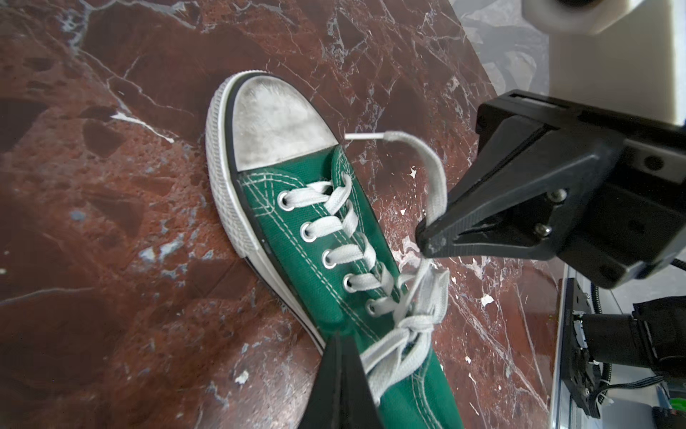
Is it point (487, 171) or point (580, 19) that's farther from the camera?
point (487, 171)
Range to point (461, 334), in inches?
9.0
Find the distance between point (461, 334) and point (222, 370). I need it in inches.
8.2
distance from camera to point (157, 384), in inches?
4.1
